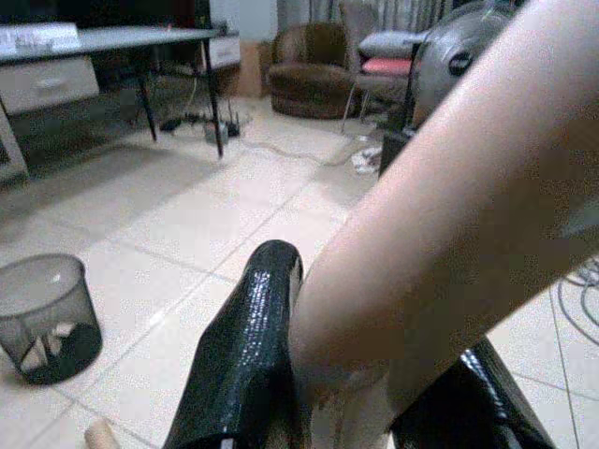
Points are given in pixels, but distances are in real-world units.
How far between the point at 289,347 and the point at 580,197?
1.87 inches

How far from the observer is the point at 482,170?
0.173 ft

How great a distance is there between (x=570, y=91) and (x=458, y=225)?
0.070ft

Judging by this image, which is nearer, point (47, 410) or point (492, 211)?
point (492, 211)

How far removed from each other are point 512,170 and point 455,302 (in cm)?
2.3

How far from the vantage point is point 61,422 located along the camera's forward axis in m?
0.87

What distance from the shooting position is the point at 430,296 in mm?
61

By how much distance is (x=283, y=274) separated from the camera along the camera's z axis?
8.2cm

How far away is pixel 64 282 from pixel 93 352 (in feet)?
0.65

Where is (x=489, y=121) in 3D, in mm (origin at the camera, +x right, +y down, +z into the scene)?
(26, -14, 52)

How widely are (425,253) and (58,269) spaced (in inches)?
44.69

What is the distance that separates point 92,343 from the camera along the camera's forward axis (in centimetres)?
99.4

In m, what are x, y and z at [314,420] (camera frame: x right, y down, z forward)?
(0.003, 0.035, 0.066)

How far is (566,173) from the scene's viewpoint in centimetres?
4.9

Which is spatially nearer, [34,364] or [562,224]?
[562,224]

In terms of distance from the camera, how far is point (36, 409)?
89.5 centimetres

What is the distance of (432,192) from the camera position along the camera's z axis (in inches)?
2.26

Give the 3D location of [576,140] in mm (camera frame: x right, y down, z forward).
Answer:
(34, -10, 47)

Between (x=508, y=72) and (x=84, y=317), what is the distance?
3.585ft

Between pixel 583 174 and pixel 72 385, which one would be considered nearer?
pixel 583 174

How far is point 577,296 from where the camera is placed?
121.8 centimetres
